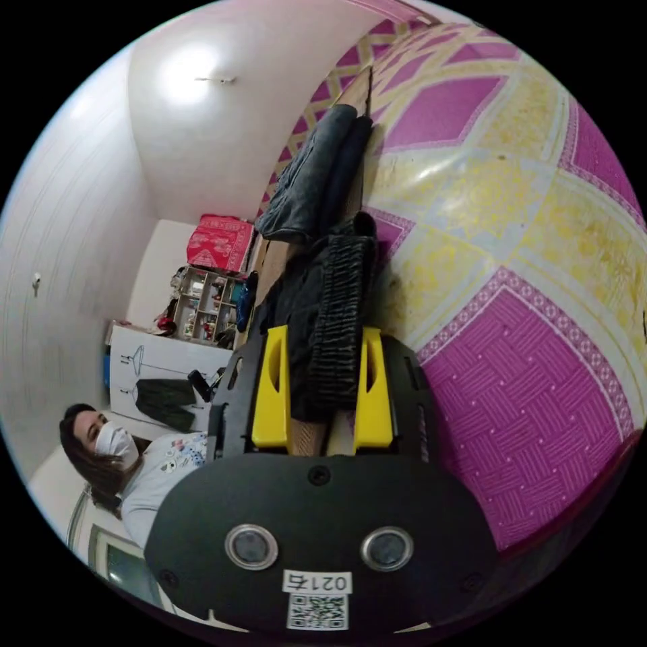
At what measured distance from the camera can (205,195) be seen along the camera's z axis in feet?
7.341

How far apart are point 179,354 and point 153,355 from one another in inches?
18.35

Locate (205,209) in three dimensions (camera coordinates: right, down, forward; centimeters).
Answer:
(-209.1, -207.8, 257.4)

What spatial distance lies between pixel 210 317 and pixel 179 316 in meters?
0.599

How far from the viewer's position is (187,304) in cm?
298.7

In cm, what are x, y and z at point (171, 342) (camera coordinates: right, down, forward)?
(-241.1, 21.6, 243.6)

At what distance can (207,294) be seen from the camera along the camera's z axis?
3161mm

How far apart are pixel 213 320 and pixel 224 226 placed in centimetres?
169.8

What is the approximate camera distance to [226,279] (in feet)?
10.476

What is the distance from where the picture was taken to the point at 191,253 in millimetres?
2680

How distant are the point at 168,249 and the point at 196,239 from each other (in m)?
0.744

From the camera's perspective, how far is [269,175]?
6.413 feet

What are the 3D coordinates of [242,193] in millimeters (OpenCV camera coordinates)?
(-1220, -2023, 2277)

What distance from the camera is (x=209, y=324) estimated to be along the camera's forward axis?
10.348ft

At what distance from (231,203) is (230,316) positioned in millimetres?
1975

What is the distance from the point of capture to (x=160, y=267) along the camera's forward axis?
2675mm

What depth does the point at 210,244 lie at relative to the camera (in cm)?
277.1

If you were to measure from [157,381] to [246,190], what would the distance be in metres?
3.204
